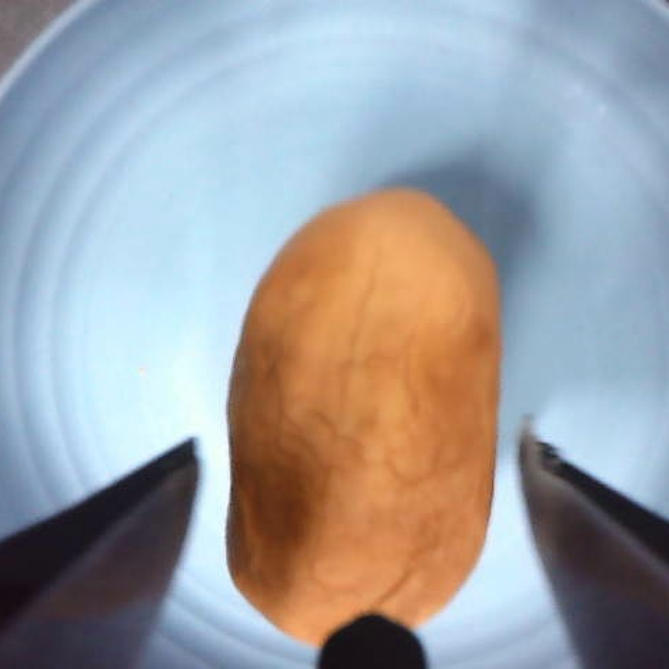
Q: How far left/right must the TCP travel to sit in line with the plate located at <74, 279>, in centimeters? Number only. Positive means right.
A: -7.2
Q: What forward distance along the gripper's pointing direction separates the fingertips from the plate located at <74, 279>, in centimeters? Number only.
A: 3.6
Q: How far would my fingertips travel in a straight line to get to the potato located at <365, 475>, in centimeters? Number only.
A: 3.0
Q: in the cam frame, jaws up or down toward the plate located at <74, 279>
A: up
